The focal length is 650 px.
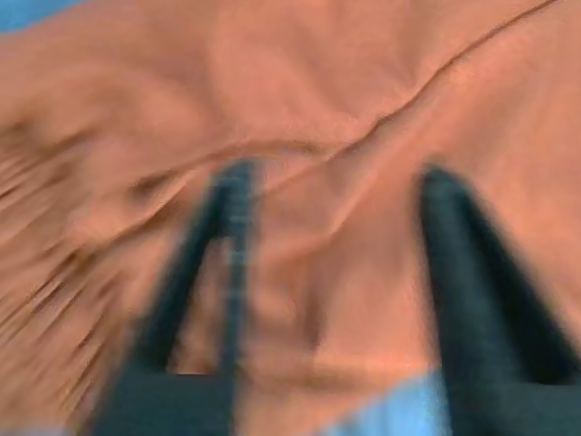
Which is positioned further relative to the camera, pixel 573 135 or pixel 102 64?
pixel 573 135

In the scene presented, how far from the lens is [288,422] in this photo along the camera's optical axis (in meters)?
0.23

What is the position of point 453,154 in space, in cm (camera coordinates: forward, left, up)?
(25.3, -6.4, 2.5)

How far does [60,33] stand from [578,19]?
21.6cm

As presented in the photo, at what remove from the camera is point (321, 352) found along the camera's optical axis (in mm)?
228

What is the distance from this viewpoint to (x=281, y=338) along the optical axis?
229 mm

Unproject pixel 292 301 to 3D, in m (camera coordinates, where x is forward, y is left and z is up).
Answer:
(0.232, -0.001, -0.030)

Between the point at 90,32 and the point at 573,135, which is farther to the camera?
the point at 573,135

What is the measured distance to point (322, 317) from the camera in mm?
232

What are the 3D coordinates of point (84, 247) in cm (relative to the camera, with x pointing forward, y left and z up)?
(20.5, 6.5, -0.9)

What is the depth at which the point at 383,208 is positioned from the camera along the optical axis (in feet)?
0.79

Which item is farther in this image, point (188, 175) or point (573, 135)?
point (573, 135)

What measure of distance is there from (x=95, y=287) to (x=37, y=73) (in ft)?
0.22

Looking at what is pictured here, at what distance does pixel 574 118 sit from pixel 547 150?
2.1cm

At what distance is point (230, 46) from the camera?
20.9 cm

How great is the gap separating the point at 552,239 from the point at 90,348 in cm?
19.2

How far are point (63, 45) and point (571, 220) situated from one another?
21.7 centimetres

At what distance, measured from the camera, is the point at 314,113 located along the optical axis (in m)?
0.23

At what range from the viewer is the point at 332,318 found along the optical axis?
0.23 m

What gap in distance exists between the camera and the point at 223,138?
0.21 meters

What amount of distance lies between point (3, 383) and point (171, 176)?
0.08 meters
